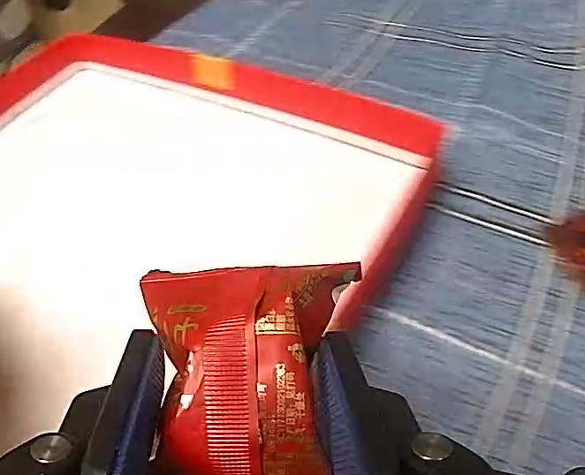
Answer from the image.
Input: The spot at pixel (202, 354) — depth in millimetres? No need to be exact.
Output: About 101 millimeters.
Input: The spot at pixel (584, 103) — depth in millimetres? No need to be exact.
Output: About 297 millimeters.
Input: The spot at pixel (353, 423) — depth in millimetres? No need to be exact.
Output: About 83 millimeters.
Input: The spot at pixel (400, 130) — depth in millimetres? No need to be exact.
Output: About 246 millimeters.
Input: The spot at pixel (365, 102) — depth in millimetres? No need to be exact.
Output: About 250 millimeters.
